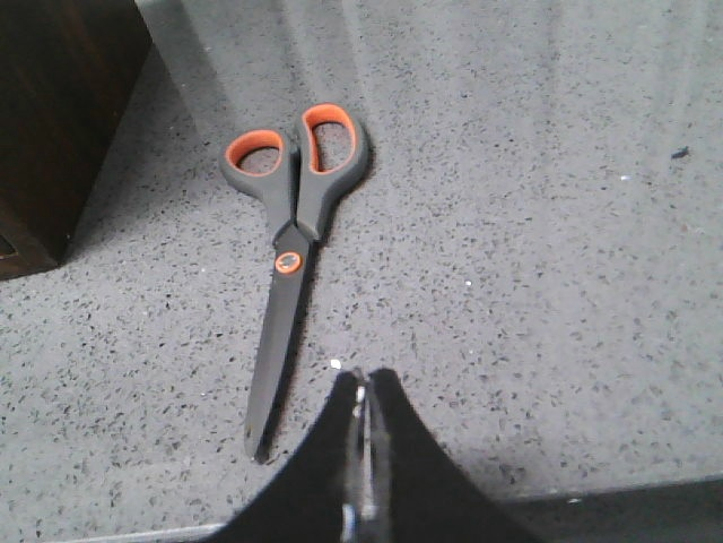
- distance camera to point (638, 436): 167 millimeters
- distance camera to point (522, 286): 212 millimeters
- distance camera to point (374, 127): 307 millimeters
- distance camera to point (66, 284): 263 millimeters
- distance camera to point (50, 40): 296 millimeters
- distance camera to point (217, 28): 445 millimeters
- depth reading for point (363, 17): 408 millimeters
